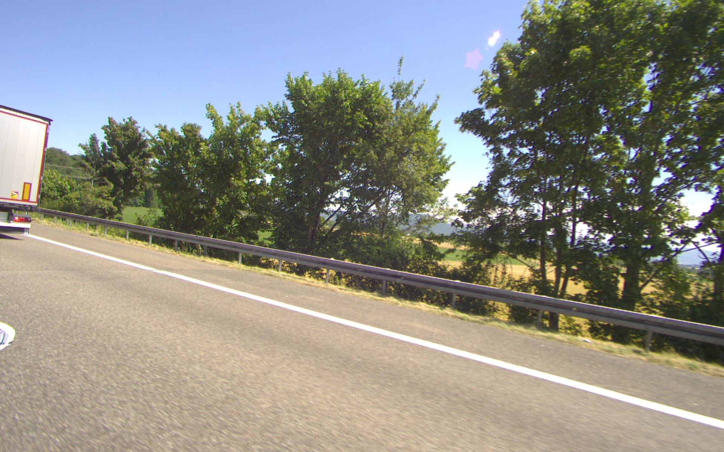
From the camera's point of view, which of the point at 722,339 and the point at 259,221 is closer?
the point at 722,339

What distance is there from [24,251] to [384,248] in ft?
35.9

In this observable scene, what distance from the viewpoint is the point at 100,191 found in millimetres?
28047

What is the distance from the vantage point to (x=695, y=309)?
9.46 meters

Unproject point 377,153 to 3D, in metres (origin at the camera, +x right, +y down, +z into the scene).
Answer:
(0.51, -3.02, 14.09)

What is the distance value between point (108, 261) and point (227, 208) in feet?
32.3

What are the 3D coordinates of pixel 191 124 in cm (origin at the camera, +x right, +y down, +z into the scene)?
(-1031, -646, 2235)

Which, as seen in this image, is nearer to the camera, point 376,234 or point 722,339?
point 722,339

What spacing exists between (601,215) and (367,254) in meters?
7.60

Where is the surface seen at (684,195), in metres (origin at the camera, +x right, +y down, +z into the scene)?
(11.07, -1.34, 12.83)

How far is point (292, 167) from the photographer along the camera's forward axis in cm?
1997

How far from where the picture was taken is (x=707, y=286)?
29.8 feet

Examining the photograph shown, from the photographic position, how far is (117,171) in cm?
2855

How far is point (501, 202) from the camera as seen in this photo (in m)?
14.1

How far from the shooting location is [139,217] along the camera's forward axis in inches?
924

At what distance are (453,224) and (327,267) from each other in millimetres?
4861

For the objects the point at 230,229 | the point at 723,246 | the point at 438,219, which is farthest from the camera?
the point at 230,229

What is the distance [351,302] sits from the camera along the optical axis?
905 cm

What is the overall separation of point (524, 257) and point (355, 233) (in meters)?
6.30

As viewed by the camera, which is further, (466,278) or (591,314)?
(466,278)

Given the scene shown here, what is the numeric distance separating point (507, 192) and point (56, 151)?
1463cm

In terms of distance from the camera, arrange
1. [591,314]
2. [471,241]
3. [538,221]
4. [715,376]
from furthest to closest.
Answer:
[471,241] > [538,221] > [591,314] > [715,376]

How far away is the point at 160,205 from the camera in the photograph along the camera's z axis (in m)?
22.1
